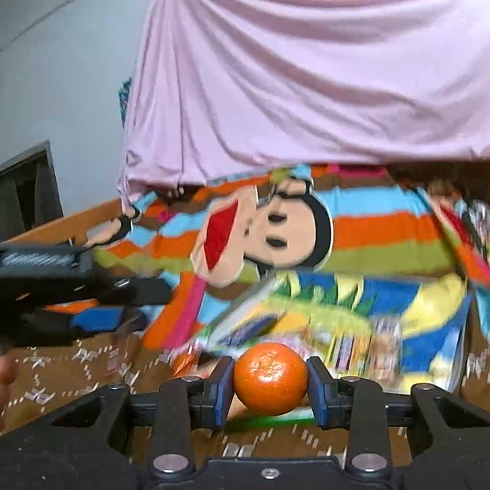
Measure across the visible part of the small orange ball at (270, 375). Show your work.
Actual size ~ 2.7 cm
Edge pixels: (270, 343), (270, 415)
Size in the image = 415 - 343 = 72 px
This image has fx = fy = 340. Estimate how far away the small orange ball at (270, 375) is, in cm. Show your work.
Depth = focal length * actual size / size in the image = 340 * 2.7 / 72 = 12.8 cm
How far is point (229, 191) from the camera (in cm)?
84.2
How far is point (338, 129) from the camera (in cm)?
79.3
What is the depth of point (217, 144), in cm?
96.2
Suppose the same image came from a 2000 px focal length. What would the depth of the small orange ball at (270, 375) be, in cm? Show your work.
Depth = focal length * actual size / size in the image = 2000 * 2.7 / 72 = 75.0 cm
